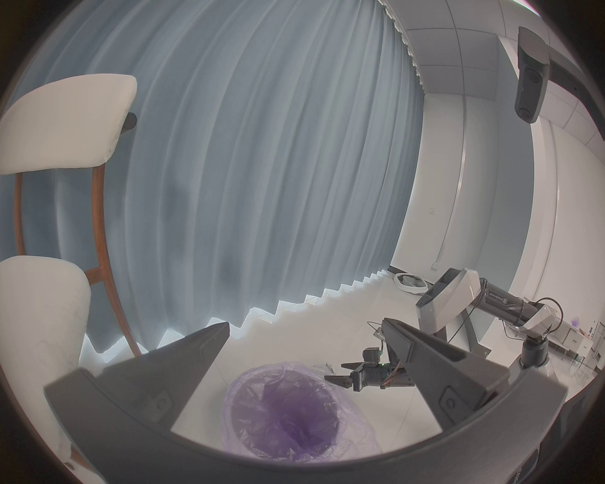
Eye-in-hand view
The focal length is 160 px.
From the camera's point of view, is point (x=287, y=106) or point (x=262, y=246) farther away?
Point (x=262, y=246), I'd say.
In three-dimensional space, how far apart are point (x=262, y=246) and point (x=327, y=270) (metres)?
About 0.48 metres, straight-line.
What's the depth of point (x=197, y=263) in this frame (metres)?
0.46 metres, roughly.
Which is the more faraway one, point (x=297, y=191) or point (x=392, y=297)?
Point (x=392, y=297) is deeper.
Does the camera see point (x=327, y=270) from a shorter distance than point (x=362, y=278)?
Yes.
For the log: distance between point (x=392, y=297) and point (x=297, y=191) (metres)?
It's about 1.27 metres.
